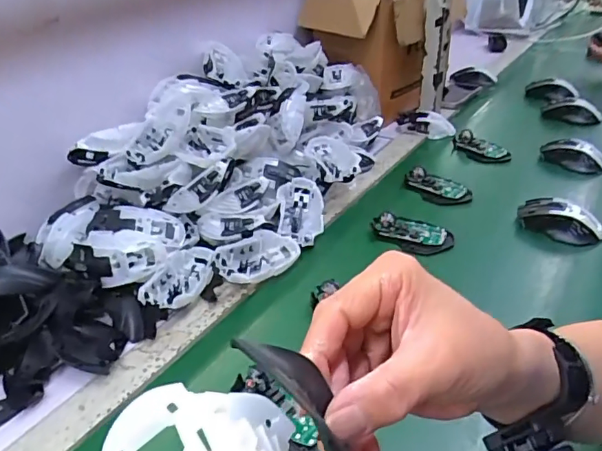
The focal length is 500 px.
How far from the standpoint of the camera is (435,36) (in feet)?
2.993

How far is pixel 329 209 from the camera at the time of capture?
30.54 inches

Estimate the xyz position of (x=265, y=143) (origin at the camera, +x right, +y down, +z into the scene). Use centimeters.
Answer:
(-5.3, -12.6, 77.4)

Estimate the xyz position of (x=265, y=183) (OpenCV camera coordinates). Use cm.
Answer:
(-5.0, -5.9, 70.5)

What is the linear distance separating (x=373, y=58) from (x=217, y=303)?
55.8 cm

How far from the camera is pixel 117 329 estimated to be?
57.7cm

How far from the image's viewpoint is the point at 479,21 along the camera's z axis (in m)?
1.514

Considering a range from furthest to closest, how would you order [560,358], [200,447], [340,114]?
[340,114]
[560,358]
[200,447]

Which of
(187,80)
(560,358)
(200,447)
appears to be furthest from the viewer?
(187,80)

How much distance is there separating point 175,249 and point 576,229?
1.738ft

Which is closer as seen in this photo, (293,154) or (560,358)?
(560,358)

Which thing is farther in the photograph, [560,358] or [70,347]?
[70,347]

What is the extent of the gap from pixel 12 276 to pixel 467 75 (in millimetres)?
1036

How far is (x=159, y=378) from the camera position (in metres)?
0.532

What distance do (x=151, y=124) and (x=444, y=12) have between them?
54.6 cm

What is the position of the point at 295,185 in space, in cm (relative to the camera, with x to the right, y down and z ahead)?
(-0.8, -6.0, 74.5)

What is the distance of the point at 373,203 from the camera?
79.0cm

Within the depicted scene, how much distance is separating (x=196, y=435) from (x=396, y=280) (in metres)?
0.104

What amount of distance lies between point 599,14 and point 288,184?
168.4cm

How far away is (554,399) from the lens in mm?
269

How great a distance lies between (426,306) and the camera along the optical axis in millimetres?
221

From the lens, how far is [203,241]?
680 mm

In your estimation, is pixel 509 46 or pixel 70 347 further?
pixel 509 46
